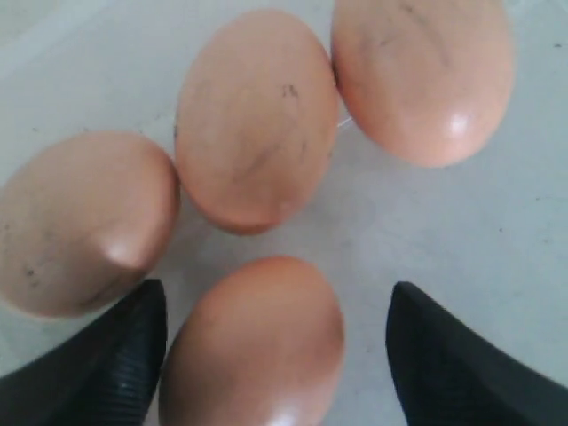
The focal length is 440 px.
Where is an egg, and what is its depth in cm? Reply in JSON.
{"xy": [90, 209], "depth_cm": 10.0}
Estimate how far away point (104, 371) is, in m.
0.080
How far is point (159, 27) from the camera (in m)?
0.147
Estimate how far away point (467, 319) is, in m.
0.135
